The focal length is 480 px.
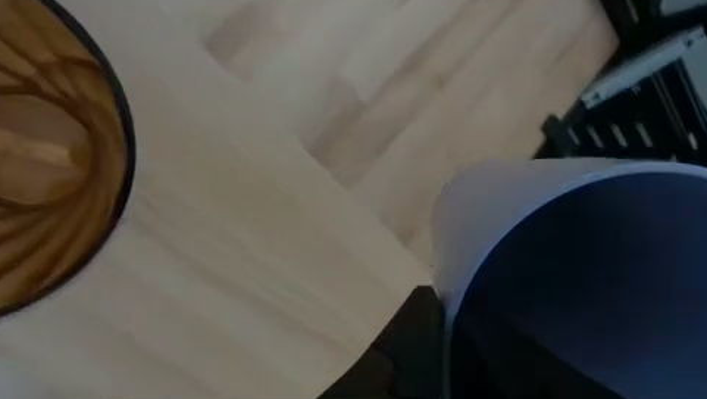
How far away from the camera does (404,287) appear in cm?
35.8

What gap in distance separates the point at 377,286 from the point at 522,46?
384 mm

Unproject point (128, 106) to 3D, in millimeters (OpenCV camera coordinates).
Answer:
(-122, -50, 276)

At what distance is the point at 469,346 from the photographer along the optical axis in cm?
7.4

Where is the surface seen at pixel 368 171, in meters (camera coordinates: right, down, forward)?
(0.016, -0.029, 0.502)

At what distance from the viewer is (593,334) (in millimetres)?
144

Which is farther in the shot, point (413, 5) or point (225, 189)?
point (413, 5)

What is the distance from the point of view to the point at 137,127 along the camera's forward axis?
0.278 metres

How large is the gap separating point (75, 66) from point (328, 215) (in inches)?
6.42

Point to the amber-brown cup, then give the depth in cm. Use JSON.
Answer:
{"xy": [12, 165], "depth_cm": 25.6}

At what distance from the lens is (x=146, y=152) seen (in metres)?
0.282

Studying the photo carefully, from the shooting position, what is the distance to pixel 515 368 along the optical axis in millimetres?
64

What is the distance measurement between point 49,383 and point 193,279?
0.299 feet

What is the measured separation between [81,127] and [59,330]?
110 millimetres

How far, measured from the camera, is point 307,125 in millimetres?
472

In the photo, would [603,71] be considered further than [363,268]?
Yes

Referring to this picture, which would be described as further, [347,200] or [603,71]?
[603,71]

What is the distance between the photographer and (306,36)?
464mm
